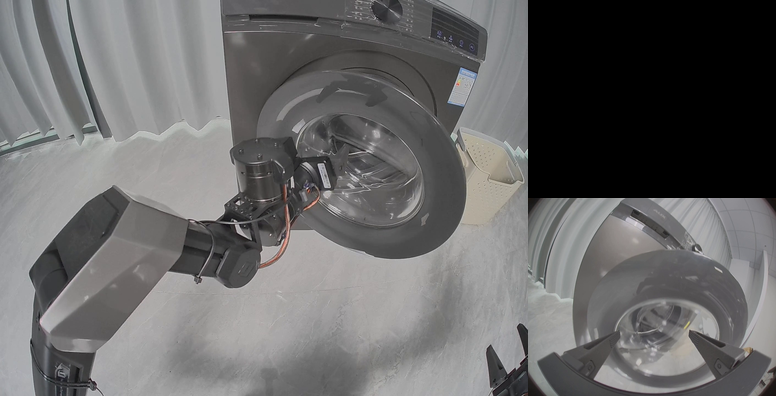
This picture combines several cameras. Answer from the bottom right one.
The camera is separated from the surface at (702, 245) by 34.4 in.
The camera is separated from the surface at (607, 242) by 5.2 in.
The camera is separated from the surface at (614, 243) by 5.5 in.
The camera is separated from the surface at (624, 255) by 6.3 in.
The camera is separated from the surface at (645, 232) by 5.9 in.
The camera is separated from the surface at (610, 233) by 4.9 in.
